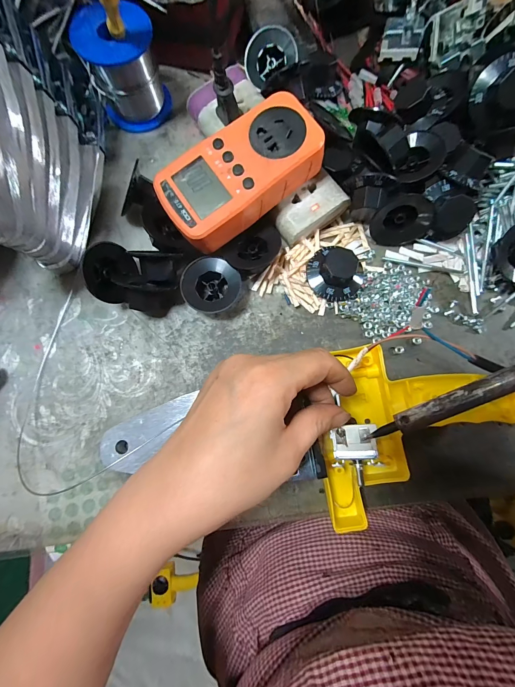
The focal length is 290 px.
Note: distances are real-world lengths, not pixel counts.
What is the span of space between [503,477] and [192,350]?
270 millimetres

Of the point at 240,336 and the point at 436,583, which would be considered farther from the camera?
the point at 436,583

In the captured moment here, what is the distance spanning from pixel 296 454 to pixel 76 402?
7.55 inches

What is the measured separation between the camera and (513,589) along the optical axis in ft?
1.024

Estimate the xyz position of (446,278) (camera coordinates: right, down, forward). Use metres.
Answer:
(0.170, -0.058, 0.264)

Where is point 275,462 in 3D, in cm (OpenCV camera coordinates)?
(0.9, 5.9, 14.7)

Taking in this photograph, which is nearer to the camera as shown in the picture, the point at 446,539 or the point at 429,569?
the point at 429,569

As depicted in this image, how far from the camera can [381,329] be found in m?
0.252

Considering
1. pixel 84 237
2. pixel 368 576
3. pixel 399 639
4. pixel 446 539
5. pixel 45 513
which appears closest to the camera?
pixel 399 639

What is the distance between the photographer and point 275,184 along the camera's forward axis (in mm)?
220

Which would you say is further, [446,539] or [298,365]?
[446,539]

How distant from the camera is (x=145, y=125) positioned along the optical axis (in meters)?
0.298

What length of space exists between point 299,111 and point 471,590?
452mm

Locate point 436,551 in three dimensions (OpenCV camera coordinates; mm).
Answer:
(188, 218, 307)

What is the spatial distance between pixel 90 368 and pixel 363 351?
22.0 cm

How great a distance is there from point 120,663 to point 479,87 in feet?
4.626

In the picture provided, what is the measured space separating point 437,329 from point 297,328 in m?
0.120

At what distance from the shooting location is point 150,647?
2.893ft

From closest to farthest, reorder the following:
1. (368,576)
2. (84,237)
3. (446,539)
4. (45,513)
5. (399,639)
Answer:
(399,639) → (45,513) → (84,237) → (368,576) → (446,539)

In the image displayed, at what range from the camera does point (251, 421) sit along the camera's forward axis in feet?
0.449

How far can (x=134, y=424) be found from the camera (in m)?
0.226

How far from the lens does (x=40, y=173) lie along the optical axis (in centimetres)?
21.5

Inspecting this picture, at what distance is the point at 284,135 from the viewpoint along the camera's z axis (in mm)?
218
